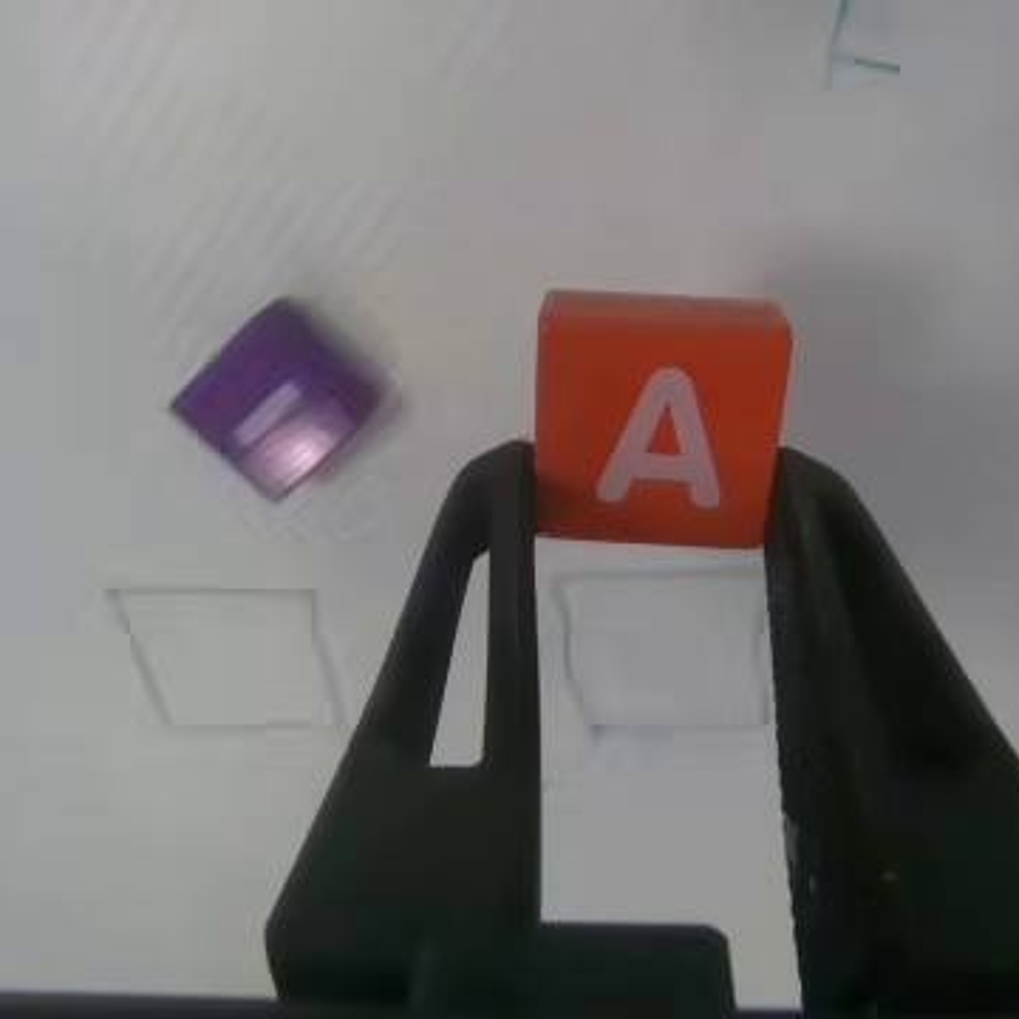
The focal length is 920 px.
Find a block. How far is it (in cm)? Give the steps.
Pixel: (663, 420)
Edge pixels: (654, 541), (667, 295)
Size in the image = sqrt((667 - 654)^2 + (541 - 295)^2) = 246 px
Physical size: about 3.2 cm
Depth = focal length * physical size / size in the image = 920 * 3.2 / 246 = 12.0 cm
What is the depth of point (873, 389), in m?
0.195
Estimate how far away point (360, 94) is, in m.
0.173
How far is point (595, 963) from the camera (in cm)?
6.3
